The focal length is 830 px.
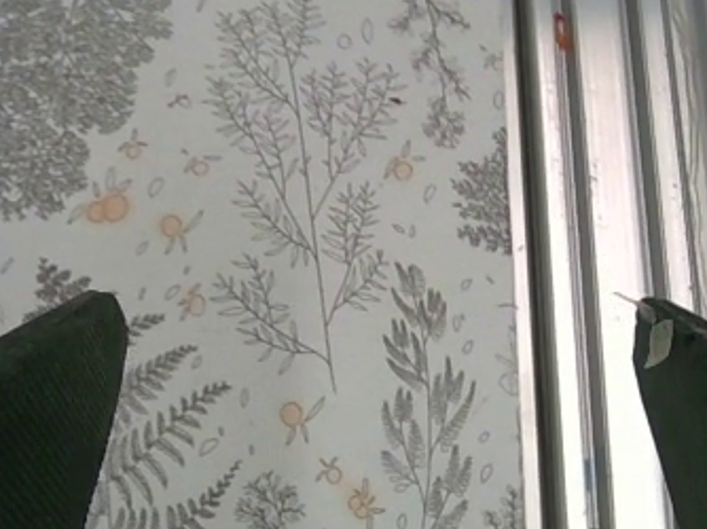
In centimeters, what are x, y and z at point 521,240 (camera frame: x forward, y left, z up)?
(33.9, -6.9, 1.0)

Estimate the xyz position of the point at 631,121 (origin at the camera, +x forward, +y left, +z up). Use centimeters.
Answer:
(34.9, -11.9, 6.1)

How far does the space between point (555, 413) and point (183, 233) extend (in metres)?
0.164

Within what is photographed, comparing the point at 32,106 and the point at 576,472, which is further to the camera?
the point at 32,106

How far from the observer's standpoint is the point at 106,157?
0.341 m

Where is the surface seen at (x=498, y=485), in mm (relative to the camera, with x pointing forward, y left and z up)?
(321, -55, -84)

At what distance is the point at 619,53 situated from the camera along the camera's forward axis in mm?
354

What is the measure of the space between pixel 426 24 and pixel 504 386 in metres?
0.157

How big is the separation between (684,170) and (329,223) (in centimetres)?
15.2

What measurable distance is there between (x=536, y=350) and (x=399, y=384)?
5.6cm

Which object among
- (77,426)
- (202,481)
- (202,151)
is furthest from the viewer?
(202,151)

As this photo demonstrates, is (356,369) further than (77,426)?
Yes

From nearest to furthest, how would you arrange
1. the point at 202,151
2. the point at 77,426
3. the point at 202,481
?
1. the point at 77,426
2. the point at 202,481
3. the point at 202,151

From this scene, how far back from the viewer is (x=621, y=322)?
333 millimetres

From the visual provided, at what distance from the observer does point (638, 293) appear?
336 millimetres

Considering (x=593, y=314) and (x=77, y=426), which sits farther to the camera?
(x=593, y=314)

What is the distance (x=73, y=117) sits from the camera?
0.344 m

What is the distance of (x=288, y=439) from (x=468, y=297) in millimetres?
89

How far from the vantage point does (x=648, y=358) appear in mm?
140

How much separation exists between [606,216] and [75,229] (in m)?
0.217

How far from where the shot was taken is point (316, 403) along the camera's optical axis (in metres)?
0.325

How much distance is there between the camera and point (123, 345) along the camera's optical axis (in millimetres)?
153

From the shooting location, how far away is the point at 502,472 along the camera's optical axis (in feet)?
1.056
